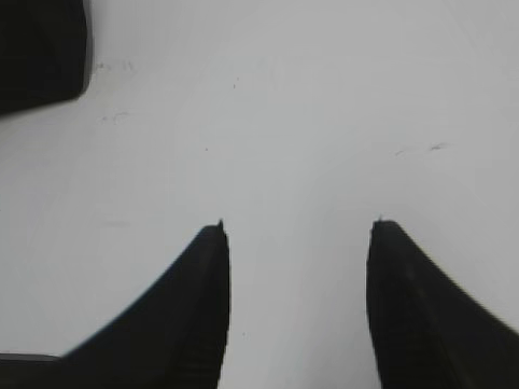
Input: In your own frame, how far and which ways do you need to move to touch the bag at [12, 15]?
A) right: 18.6 cm, up: 1.2 cm, forward: 26.8 cm
B) left: 18.6 cm, up: 1.2 cm, forward: 26.8 cm
Output: B
